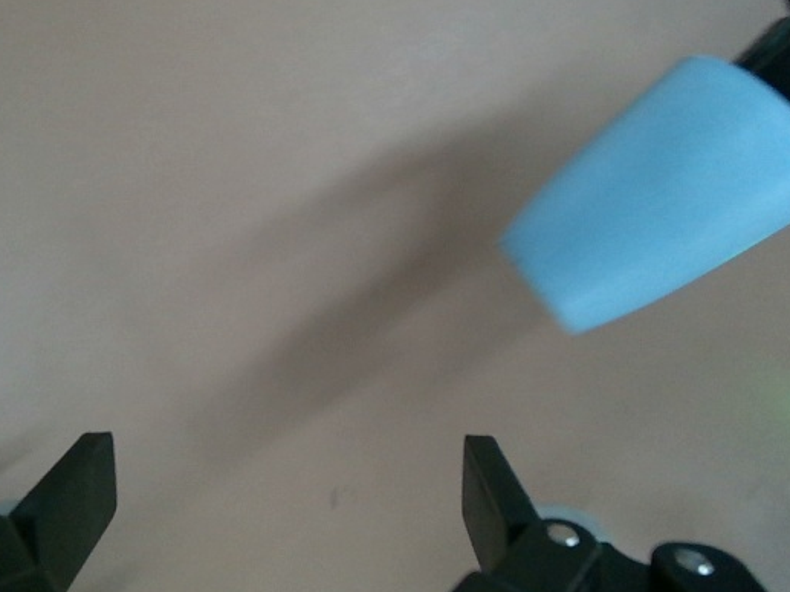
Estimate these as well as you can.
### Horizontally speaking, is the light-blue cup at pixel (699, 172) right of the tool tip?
yep

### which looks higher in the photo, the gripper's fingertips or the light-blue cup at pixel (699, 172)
the light-blue cup at pixel (699, 172)

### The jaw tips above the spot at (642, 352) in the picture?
nope

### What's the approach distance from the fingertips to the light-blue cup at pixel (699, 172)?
2.8 inches

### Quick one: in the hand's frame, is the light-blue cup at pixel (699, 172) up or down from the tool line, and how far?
up by 3.4 inches

